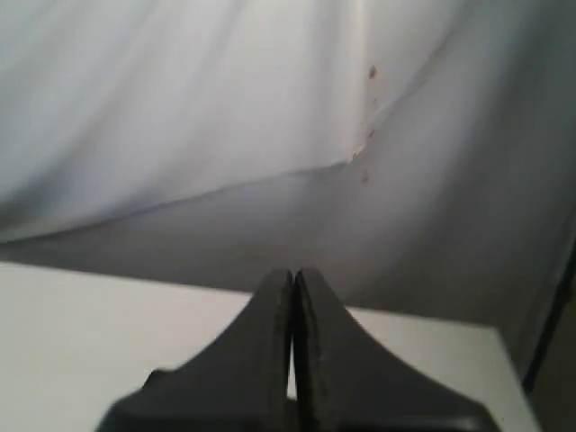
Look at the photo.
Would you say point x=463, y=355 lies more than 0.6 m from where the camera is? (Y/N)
Y
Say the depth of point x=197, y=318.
approx. 0.781 m
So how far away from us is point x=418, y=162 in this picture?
approx. 0.971 m
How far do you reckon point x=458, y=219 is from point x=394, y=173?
approx. 0.188 m
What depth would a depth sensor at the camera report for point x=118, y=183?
approx. 1.070 m
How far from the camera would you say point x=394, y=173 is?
approx. 0.990 m
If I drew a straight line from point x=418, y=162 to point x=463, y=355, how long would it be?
approx. 0.407 m
